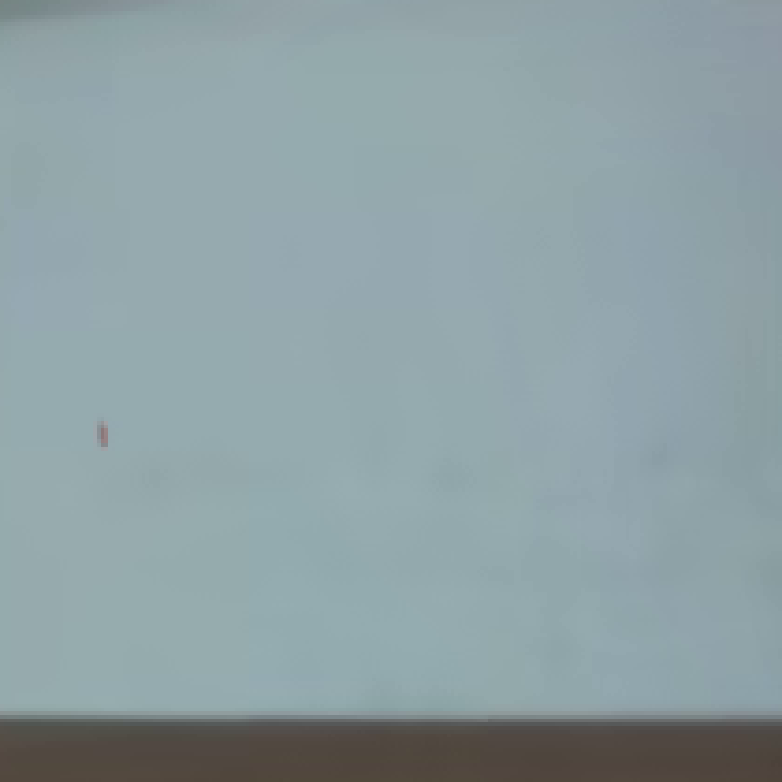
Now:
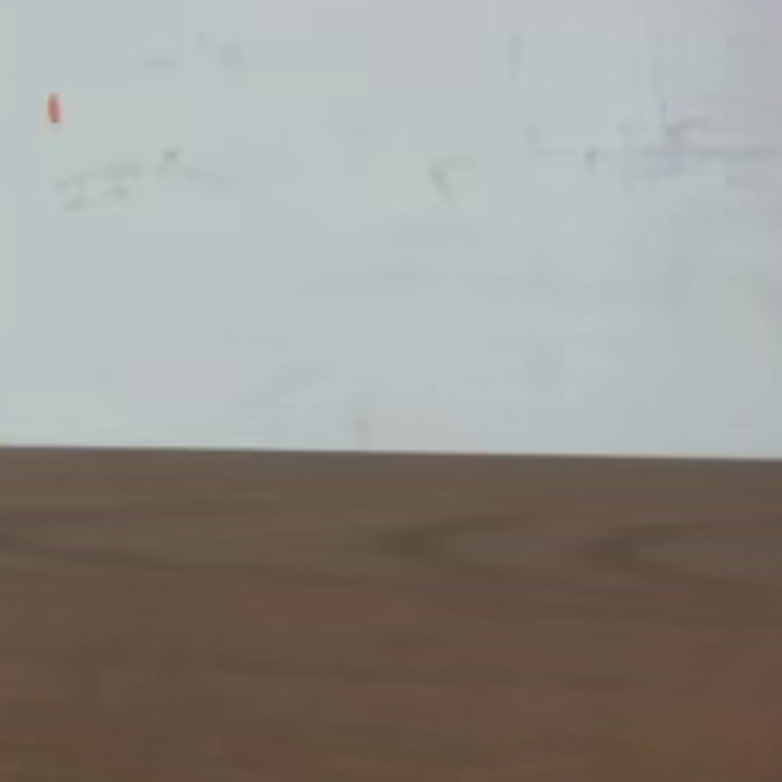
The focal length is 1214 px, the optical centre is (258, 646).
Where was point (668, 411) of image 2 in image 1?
[677, 679]
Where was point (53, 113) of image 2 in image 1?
[103, 436]
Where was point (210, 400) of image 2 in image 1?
[244, 676]
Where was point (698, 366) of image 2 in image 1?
[702, 639]
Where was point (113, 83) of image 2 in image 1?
[152, 404]
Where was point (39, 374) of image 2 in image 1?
[84, 655]
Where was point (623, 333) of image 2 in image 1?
[629, 610]
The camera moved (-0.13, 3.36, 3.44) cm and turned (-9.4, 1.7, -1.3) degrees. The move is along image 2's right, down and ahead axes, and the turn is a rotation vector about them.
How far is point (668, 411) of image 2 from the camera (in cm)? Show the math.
Match in image 1: (677, 679)
Lens distortion: small
With the camera's turn undone = (677, 679) rotated by (9.4, -1.7, 1.3) degrees = (642, 489)
Shift in y = 489 - 411 = 78 px
Pixels from centre = 489 - 646 = -157 px
Depth = (focal length * move down - pixels from centre * move ahead) / shift = (1214 * 3.36 - (-157) * 3.44) / 78 = (4079.04 - (-540.08)) / 78 = 4619.12 / 78 = 59.2 cm
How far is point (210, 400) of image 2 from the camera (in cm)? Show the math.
Match in image 1: (244, 676)
Lens distortion: small
With the camera's turn undone = (244, 676) rotated by (9.4, -1.7, 1.3) degrees = (209, 475)
Shift in y = 475 - 400 = 75 px
Pixels from centre = 475 - 646 = -171 px
Depth = (focal length * move down - pixels from centre * move ahead) / shift = (1214 * 3.36 - (-171) * 3.44) / 75 = (4079.04 - (-588.24)) / 75 = 4667.28 / 75 = 62.2 cm
